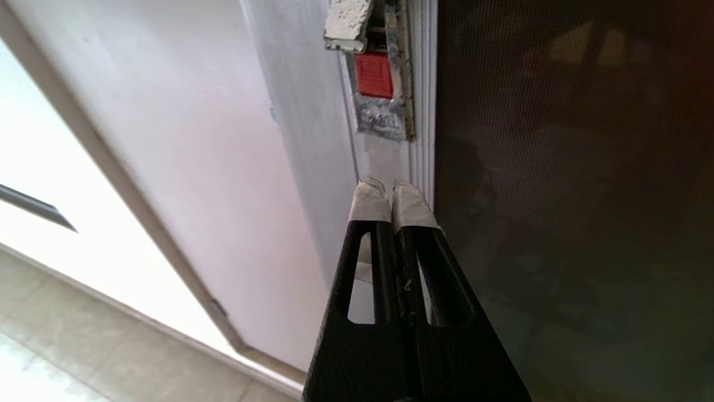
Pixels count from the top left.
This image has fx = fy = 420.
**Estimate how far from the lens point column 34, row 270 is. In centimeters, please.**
roughly 200 cm

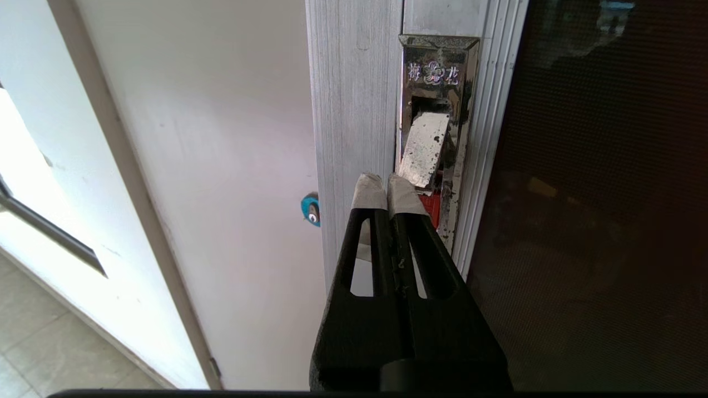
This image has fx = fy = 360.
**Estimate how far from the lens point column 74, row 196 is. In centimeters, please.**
roughly 104 cm

